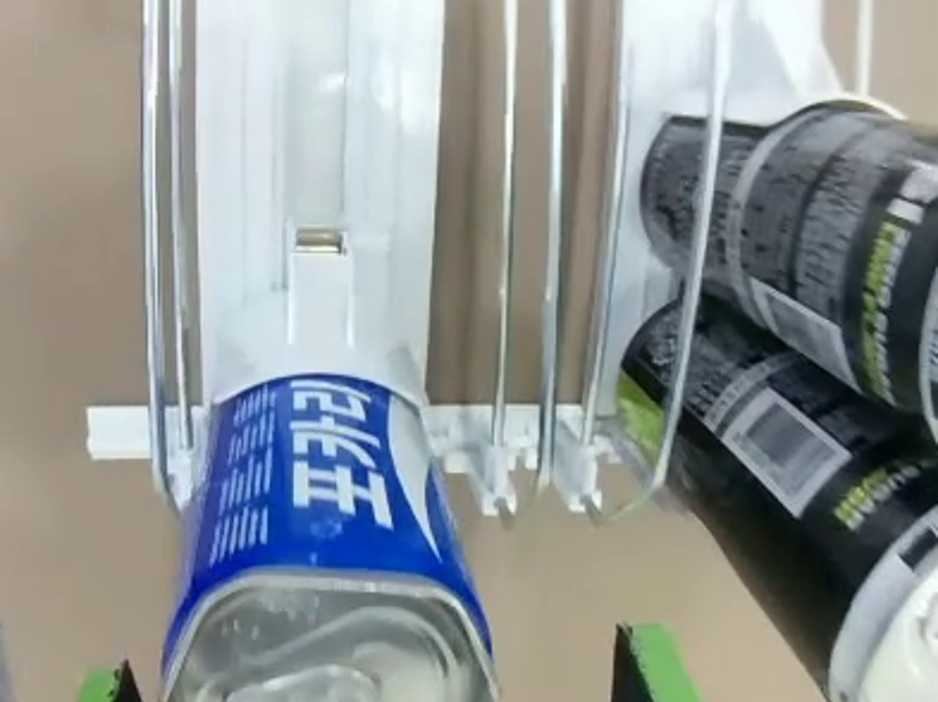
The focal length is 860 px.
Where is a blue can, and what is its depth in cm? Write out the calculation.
Position in the image: (330, 645)
Opposite edges: (182, 583), (471, 583)
Size in pixels = 471 - 182 = 289 px
True size ≈ 4.2 cm
Distance from the camera = focal length · true size / size in pixels = 860 · 4.2 / 289 = 12.5 cm
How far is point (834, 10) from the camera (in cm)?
22.0
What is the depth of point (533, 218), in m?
0.24
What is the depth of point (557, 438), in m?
0.26
